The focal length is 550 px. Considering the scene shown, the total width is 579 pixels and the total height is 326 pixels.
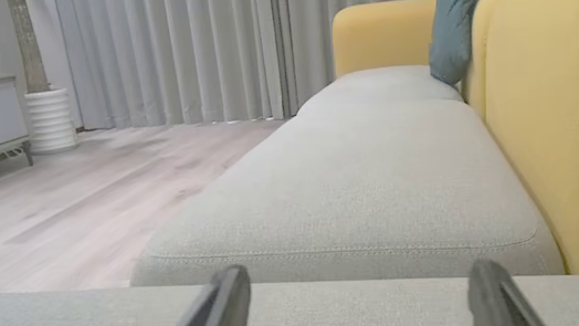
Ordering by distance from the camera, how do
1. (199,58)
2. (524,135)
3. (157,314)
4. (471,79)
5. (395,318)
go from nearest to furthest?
(395,318) → (157,314) → (524,135) → (471,79) → (199,58)

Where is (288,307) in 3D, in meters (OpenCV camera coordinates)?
(-0.001, 0.117, 0.432)

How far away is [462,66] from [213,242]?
137.6 cm

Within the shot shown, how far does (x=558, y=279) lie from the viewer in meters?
0.427

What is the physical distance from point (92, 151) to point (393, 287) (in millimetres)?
3228

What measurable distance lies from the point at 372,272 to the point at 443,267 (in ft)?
0.275

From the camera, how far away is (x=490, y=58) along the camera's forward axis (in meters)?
1.432

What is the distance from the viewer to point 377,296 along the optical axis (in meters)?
0.435

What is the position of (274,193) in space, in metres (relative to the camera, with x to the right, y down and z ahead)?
(-0.021, 0.046, 0.802)

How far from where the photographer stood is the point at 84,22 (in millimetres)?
4167

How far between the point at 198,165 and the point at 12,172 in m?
1.093

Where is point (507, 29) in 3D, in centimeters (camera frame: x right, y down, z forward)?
(46.2, -28.3, 115.3)

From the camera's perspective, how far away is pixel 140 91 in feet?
13.777

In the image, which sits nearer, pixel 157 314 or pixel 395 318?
pixel 395 318

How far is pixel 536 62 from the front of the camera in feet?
2.775

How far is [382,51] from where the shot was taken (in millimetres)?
2904

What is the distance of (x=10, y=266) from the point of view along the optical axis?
1708mm

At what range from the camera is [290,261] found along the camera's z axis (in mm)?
660

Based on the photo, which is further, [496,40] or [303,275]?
[496,40]

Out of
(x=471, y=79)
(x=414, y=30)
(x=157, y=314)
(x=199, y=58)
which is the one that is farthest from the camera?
(x=199, y=58)

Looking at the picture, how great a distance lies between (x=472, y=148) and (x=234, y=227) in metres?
0.502

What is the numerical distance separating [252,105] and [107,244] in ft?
7.806
